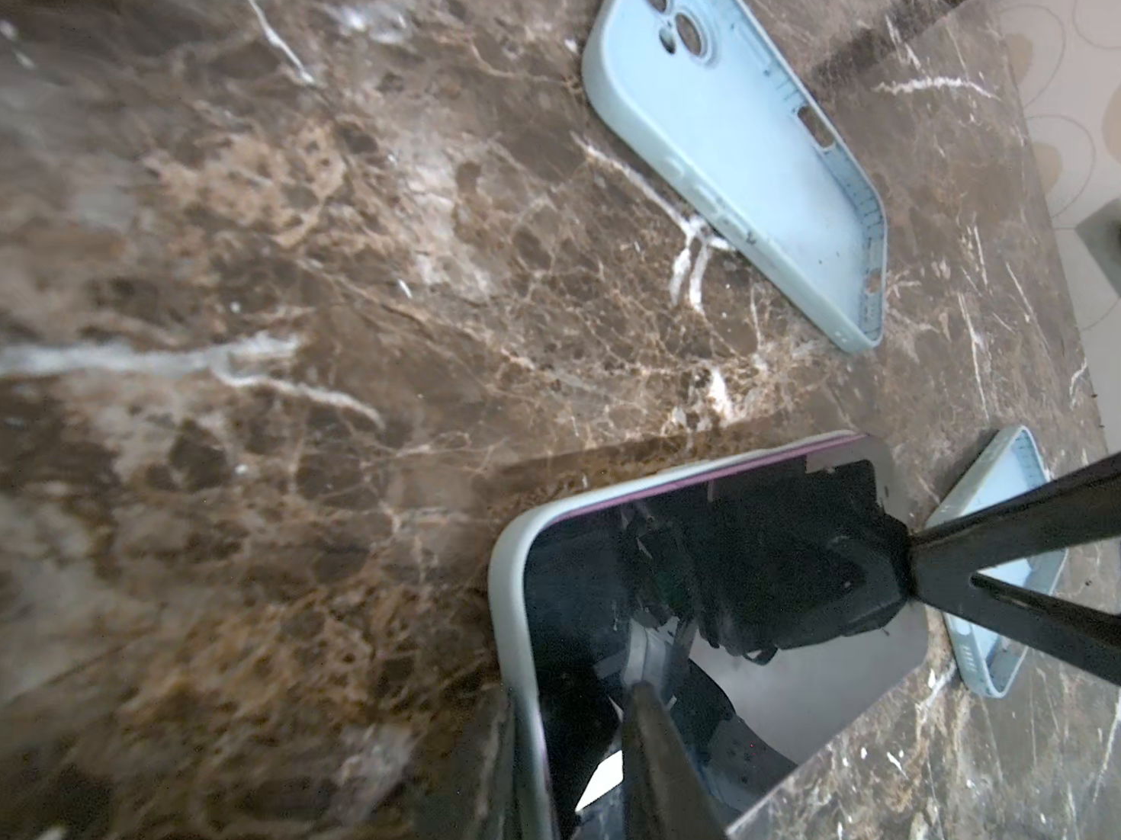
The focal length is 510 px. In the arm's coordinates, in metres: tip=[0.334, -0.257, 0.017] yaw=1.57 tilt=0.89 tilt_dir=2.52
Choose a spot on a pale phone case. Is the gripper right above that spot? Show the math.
Pale phone case: pixel (509, 600)
Where the gripper would land: (560, 719)
Offset right in the picture ≈ -0.012 m
Offset up in the picture ≈ 0.021 m
Picture right, in the arm's axes = (cos(yaw), sin(yaw)) = (cos(1.57), sin(1.57)) = (0.001, 1.000)
Picture up, in the arm's axes = (-sin(yaw), cos(yaw)) = (-1.000, 0.001)
Move = offset right × picture right + offset up × picture up = -0.012 × (0.001, 1.000) + 0.021 × (-1.000, 0.001) = (-0.021, -0.012) m
New position = tip + move = (0.334, -0.257) + (-0.021, -0.012) = (0.313, -0.269) m
Length of the move = √((-0.021)² + (-0.012)²) = 0.024 m
Lined up (within 0.02 m)? 0.024 ≥ 0.02, so no
